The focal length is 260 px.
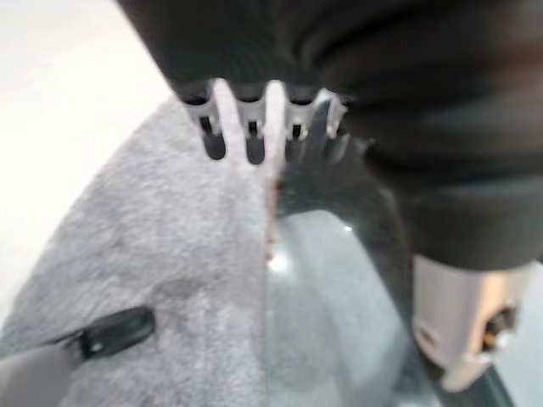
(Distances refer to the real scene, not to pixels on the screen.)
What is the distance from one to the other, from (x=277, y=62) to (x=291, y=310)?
61.4cm

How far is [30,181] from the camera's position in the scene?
0.55 metres

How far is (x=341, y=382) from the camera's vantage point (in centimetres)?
59.1

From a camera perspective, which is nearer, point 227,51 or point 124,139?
point 227,51

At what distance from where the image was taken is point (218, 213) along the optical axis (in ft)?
2.15

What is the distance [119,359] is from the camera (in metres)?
0.50

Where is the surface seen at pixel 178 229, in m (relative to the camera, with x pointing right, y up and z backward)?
(-0.225, -0.020, -0.611)

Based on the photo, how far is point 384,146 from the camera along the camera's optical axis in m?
0.06

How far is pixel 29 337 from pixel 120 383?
179 millimetres

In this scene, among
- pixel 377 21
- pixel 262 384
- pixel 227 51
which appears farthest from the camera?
pixel 262 384

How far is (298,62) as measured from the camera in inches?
2.57

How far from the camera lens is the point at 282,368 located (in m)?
0.58

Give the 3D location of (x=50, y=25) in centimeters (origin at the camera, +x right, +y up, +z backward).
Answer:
(-60.1, 52.3, -69.3)

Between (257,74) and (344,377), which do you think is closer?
(257,74)

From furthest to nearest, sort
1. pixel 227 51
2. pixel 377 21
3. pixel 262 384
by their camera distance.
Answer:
pixel 262 384, pixel 227 51, pixel 377 21

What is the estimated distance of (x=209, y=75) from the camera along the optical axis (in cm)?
7.8

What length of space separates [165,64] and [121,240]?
1.914 ft

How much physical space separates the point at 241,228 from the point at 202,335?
252 mm

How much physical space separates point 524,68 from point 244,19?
50 millimetres

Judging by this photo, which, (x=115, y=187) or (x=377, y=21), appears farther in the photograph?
(x=115, y=187)

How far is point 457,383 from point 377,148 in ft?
0.26

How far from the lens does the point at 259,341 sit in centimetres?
58.0

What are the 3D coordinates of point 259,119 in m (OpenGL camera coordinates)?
(-0.008, 0.049, -0.127)
